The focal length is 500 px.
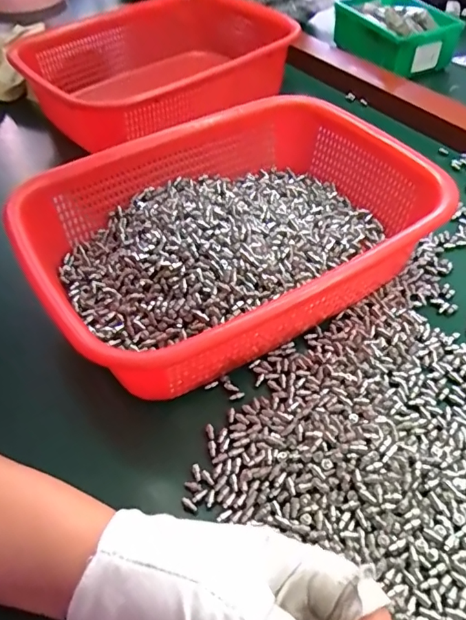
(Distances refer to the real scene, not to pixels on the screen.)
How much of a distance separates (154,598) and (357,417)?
0.553ft

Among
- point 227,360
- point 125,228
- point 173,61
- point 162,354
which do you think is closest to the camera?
point 162,354

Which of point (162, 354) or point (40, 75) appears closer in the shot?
point (162, 354)

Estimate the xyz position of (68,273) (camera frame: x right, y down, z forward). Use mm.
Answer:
(-126, -28, 380)

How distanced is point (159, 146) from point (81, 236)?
9.8 cm

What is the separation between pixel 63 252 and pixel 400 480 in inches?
11.53

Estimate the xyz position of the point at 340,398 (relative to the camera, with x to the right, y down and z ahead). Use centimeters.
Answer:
(6.8, 5.6, 31.3)

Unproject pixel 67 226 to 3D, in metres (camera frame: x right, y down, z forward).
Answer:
(-0.130, -0.066, 0.391)

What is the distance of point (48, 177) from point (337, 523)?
305 millimetres

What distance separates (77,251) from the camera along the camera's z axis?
0.396 metres

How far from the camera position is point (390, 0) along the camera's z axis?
67.7 centimetres

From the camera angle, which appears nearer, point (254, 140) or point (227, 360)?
point (227, 360)

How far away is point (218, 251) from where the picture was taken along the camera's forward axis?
1.130ft

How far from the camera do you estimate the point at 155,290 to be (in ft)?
1.114

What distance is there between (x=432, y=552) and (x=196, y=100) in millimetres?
436

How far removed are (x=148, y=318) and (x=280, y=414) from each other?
109 mm

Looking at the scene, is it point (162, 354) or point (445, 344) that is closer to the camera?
point (162, 354)

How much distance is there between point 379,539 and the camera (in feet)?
0.849

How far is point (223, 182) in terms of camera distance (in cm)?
43.5

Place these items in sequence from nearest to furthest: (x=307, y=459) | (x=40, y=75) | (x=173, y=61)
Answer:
1. (x=307, y=459)
2. (x=40, y=75)
3. (x=173, y=61)

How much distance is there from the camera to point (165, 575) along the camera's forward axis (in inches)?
7.05

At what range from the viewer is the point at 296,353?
0.343 meters

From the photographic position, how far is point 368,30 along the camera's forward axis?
598 mm
